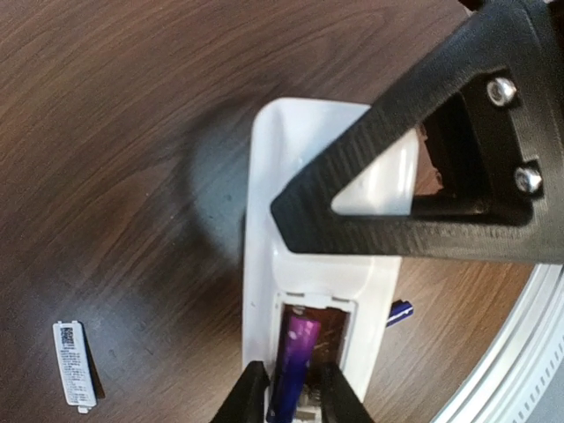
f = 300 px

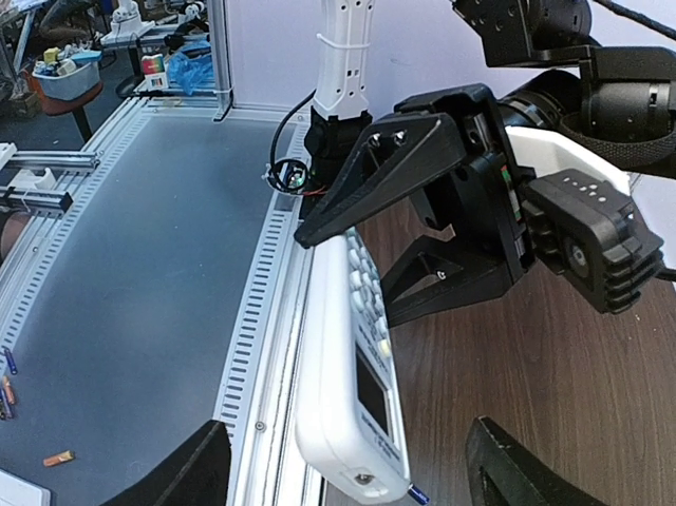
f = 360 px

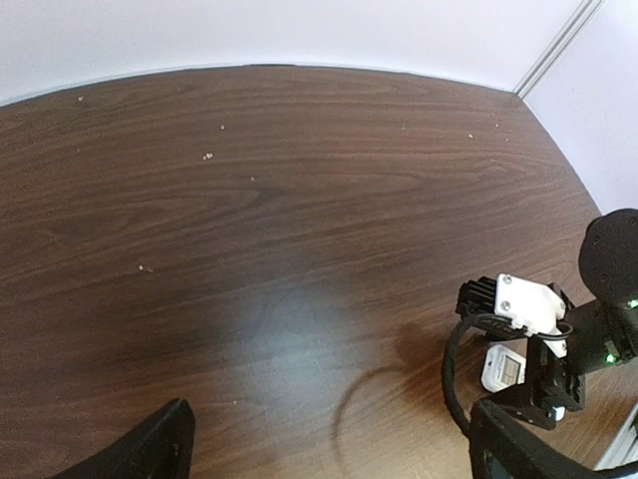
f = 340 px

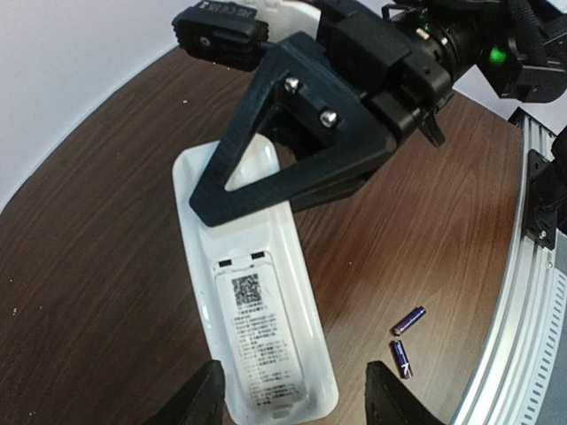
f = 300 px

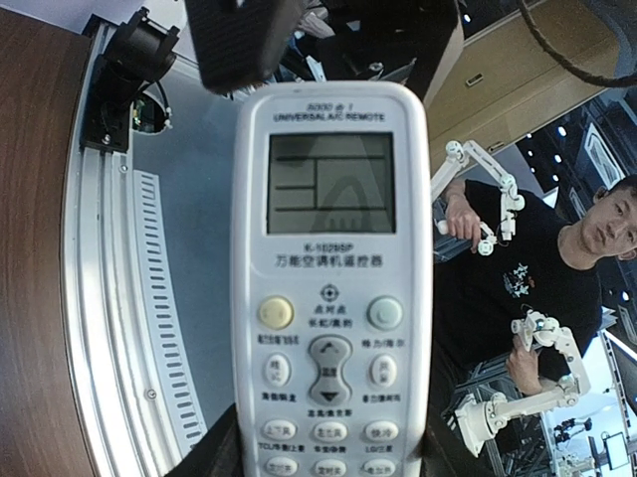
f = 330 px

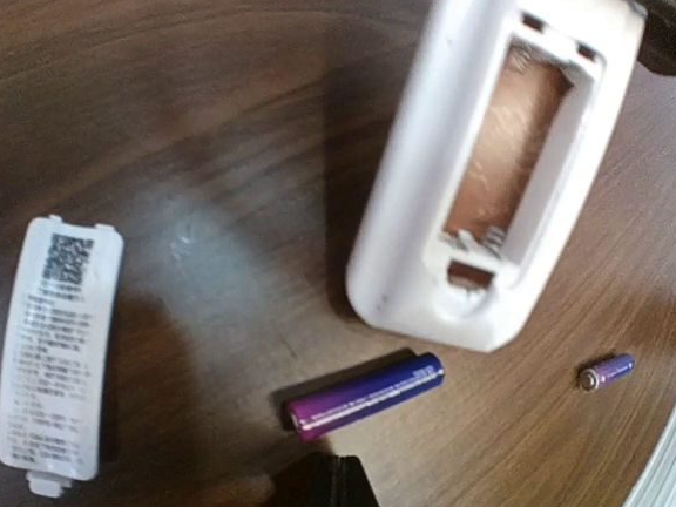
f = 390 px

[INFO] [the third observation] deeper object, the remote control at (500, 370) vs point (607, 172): point (607, 172)
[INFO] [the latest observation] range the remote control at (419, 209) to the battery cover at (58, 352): 0.084 m
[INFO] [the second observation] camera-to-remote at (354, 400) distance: 0.079 m
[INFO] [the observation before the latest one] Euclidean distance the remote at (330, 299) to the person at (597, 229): 0.841 m
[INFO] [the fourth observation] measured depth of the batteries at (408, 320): 0.291 m
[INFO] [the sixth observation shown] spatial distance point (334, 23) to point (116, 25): 0.069 m
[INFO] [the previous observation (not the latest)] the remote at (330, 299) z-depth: 0.074 m
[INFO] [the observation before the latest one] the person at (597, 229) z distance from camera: 0.616 m
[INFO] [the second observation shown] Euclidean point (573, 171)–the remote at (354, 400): 0.109 m
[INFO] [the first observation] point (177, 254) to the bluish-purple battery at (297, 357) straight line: 0.106 m
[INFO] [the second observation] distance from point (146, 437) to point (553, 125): 0.467 m
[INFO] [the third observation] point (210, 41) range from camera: 0.395 m
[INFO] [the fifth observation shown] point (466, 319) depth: 0.877 m
